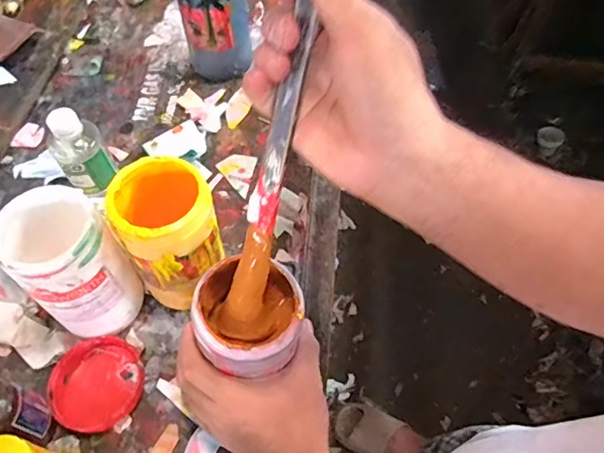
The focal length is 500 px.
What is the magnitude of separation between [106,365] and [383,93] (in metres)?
0.43

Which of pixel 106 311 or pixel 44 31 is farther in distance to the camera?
pixel 44 31

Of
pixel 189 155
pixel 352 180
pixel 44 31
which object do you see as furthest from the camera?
pixel 44 31

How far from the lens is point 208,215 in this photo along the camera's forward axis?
1.542 feet

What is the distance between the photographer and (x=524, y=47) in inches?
100.65

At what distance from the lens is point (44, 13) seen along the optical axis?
0.81 meters

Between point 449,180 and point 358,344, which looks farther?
point 358,344

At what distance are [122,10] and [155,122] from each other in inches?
10.41

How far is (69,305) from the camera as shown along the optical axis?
47.2 cm

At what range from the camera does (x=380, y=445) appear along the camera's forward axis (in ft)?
4.65

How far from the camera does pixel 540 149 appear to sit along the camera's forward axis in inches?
79.52

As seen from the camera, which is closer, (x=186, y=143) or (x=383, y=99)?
(x=383, y=99)

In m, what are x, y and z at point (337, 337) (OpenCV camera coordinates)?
(0.113, 0.350, 1.591)

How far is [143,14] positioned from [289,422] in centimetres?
72.9

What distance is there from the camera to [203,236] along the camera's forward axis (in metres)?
0.49

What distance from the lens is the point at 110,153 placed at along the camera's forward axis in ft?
2.23

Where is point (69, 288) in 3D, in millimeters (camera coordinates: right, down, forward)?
(-208, 55, 447)

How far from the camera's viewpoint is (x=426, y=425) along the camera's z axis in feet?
4.97

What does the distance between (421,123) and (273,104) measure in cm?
10.4

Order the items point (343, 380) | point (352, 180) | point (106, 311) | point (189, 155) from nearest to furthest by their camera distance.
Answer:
point (352, 180) → point (106, 311) → point (189, 155) → point (343, 380)

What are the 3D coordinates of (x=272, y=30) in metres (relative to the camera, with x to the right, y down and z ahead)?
(-0.018, -0.118, 0.304)

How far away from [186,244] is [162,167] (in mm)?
80

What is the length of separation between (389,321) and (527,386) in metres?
0.44
